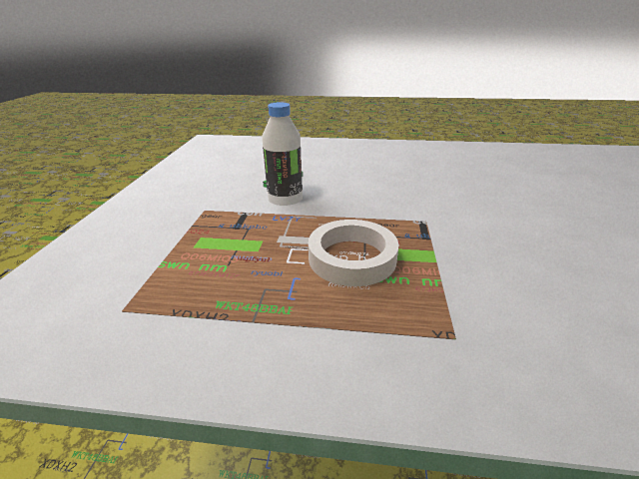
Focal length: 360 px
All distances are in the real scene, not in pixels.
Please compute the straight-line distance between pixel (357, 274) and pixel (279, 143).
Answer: about 23.2 cm
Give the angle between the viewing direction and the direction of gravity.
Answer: about 57°
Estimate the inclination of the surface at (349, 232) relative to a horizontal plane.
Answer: about 90°
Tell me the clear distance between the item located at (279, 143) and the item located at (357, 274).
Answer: about 11.4 cm
